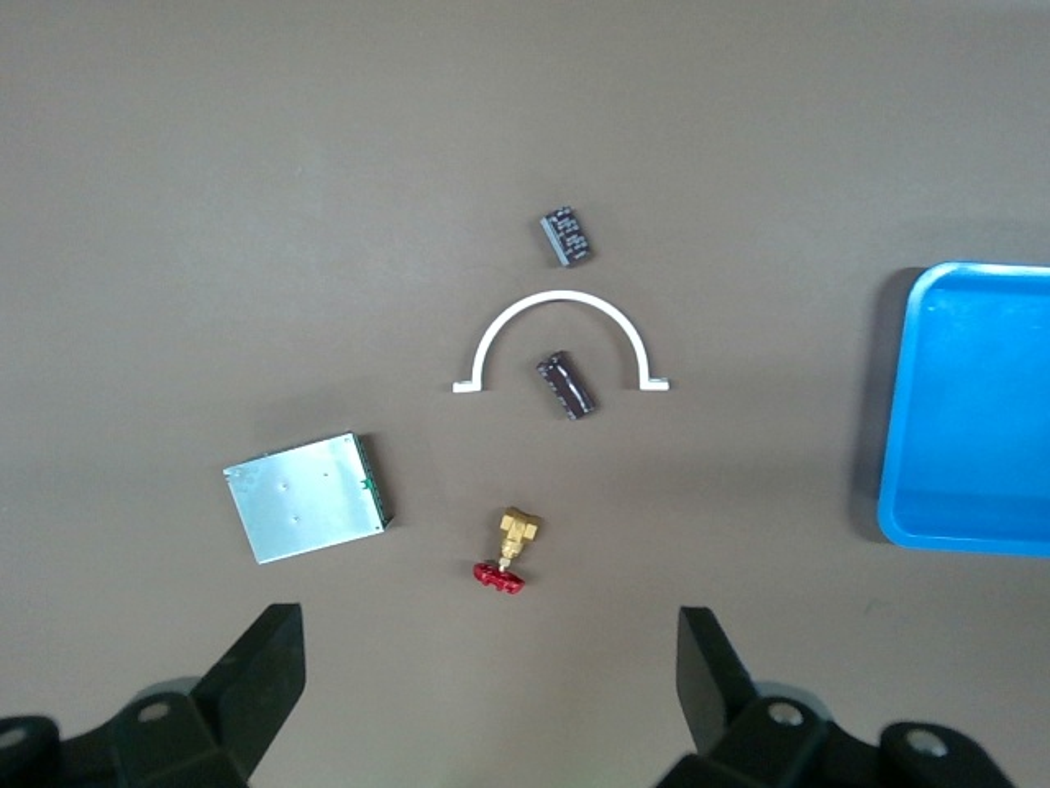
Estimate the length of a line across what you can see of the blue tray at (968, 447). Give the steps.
Real span ~ 26.3 cm
Opposite edges: (963, 263), (963, 549)
Span in pixels = 549 - 263 = 286 px
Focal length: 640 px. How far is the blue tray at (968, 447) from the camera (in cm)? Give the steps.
Depth = focal length * real span / span in pixels = 640 * 26.3 / 286 = 58.9 cm
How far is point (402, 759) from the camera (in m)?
0.676
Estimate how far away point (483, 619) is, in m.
0.649
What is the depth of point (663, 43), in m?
0.560
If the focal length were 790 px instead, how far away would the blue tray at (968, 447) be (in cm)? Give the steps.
Depth = focal length * real span / span in pixels = 790 * 26.3 / 286 = 72.6 cm
